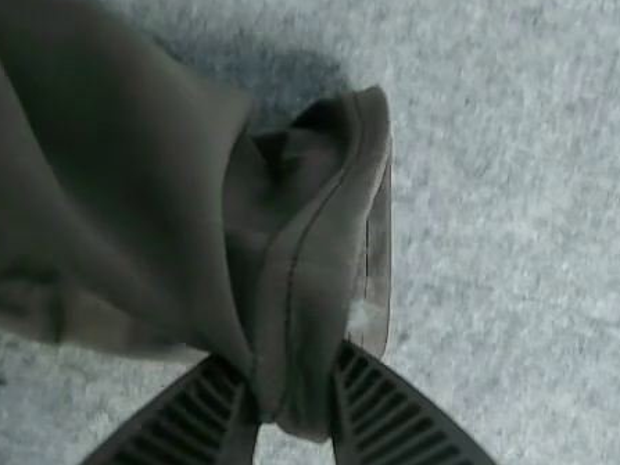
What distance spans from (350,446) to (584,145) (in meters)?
0.24

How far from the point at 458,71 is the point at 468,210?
66mm

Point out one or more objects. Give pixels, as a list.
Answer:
- dark shirt [88,206]

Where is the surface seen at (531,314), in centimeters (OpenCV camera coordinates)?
(10.5, 3.9, 29.2)

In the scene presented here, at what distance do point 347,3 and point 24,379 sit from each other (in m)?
0.22

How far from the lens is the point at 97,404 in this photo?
0.941ft

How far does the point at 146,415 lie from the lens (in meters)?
0.10

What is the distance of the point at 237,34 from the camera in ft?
0.96

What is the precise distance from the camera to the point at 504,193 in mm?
293

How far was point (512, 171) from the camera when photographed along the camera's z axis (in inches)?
11.55

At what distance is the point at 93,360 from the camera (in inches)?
11.28

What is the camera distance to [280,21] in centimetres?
29.3

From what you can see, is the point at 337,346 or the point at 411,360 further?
the point at 411,360

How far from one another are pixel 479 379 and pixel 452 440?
20.7cm

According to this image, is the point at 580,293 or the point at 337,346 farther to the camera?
the point at 580,293

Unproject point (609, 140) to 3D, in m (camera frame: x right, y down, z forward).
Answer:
(0.144, -0.044, 0.294)

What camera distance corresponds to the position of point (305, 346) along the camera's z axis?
0.13m
